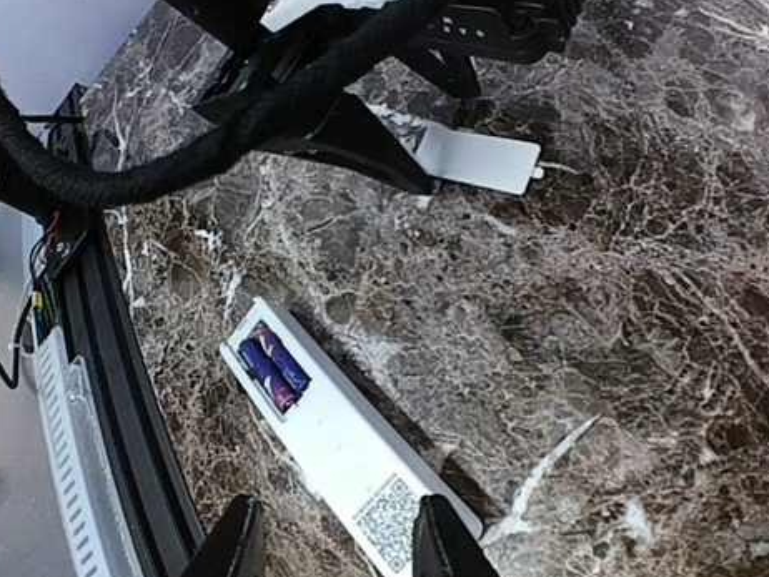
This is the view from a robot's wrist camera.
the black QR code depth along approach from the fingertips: 0.059m
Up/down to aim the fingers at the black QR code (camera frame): Down
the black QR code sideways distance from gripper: Right 0.016m
